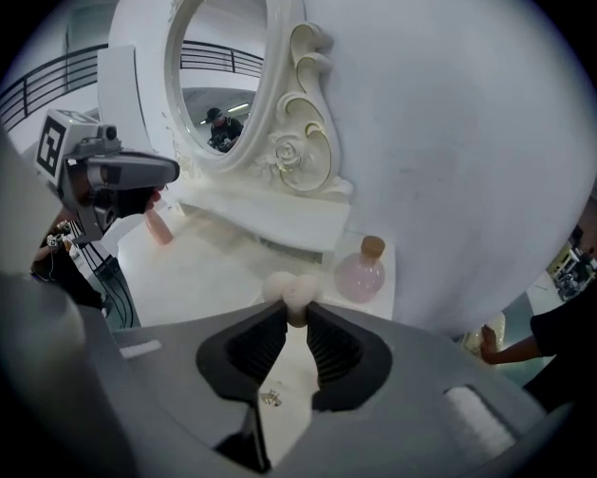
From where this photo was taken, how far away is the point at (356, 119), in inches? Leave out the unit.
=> 7.5
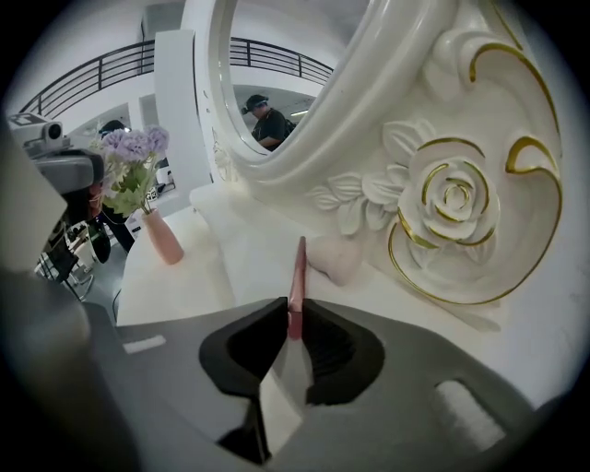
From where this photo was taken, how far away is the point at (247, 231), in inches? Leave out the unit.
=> 8.2
